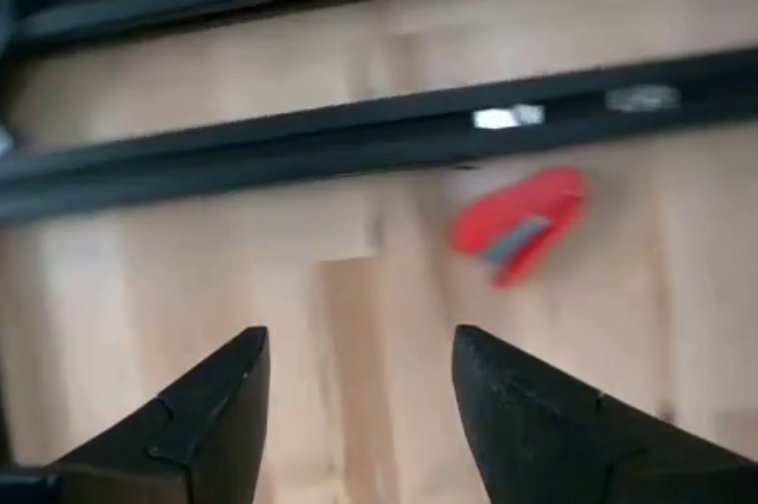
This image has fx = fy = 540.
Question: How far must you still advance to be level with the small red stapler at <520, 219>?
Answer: Approx. 56 millimetres.

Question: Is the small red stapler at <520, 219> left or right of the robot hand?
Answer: Right, judging by the image.

